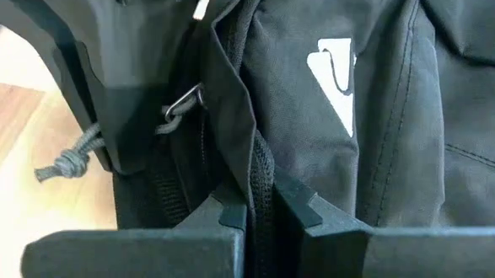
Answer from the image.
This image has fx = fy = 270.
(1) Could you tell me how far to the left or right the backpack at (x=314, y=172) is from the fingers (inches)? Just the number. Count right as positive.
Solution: 1.2
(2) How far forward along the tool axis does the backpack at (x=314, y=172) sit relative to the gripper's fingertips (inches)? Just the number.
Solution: 0.9
